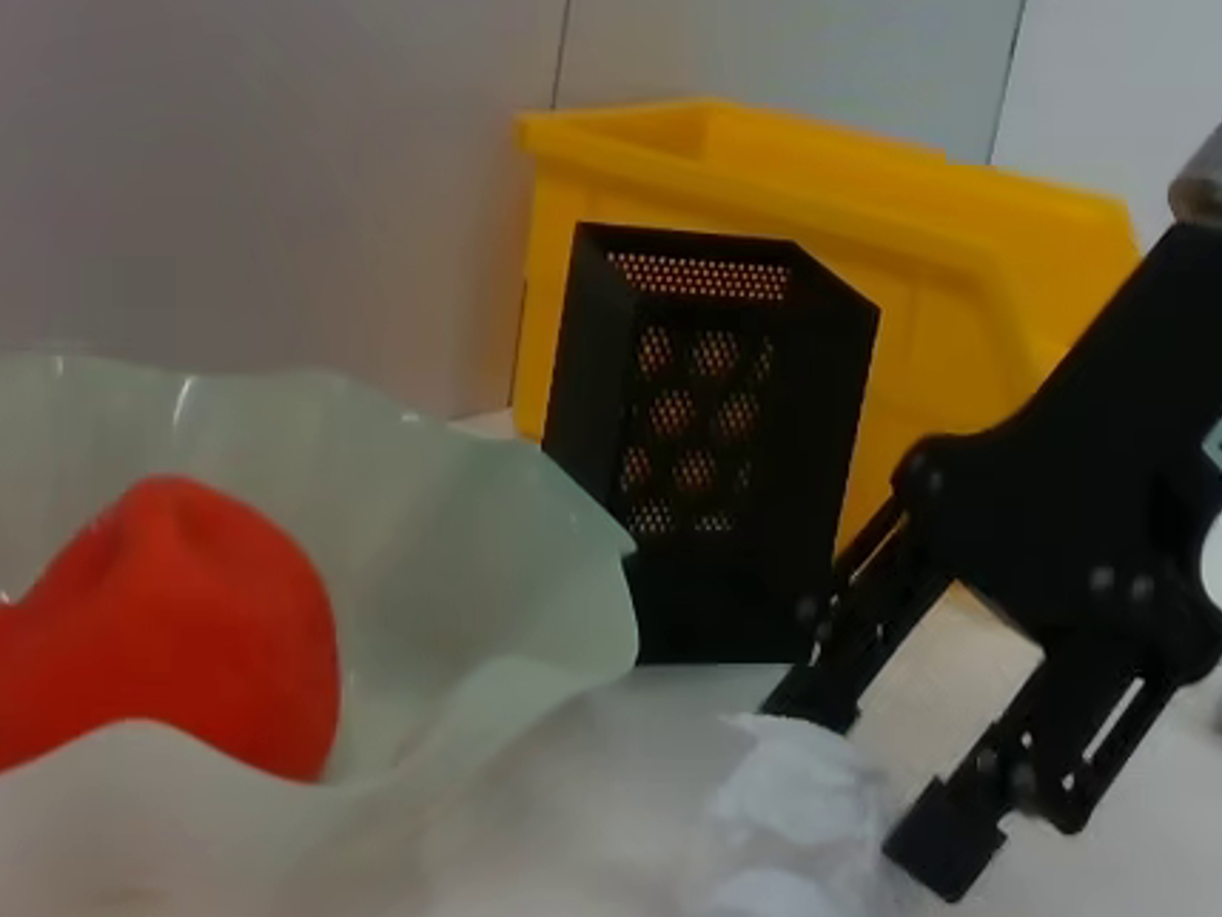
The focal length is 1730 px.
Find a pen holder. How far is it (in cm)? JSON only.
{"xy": [710, 351], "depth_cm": 46.3}
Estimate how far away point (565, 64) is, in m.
0.648
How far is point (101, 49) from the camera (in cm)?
47.6
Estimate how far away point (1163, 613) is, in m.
0.339
